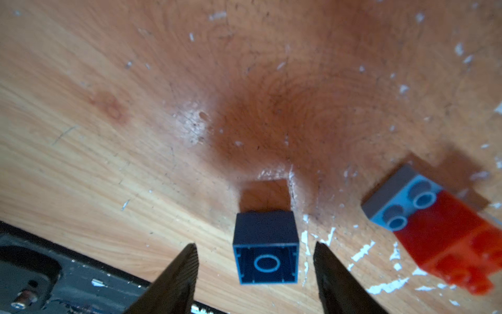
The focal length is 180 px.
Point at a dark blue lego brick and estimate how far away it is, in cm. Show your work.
Location: (265, 236)
Opposite edges: (233, 247), (298, 247)
Span in the image = 298 - 233 = 65 px
Actual span ≈ 3.2 cm
Depth = focal length × actual span / span in the image = 180 × 3.2 / 65 = 8.9 cm
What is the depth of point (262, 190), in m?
0.097
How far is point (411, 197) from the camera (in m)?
0.084
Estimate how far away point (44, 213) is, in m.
0.108
